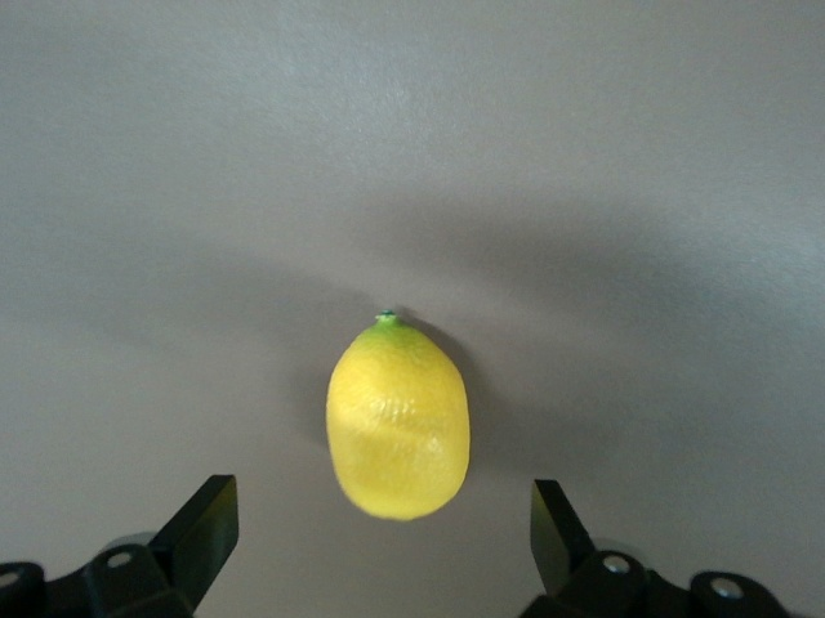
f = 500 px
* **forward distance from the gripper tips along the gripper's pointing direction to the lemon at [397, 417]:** 31 millimetres.
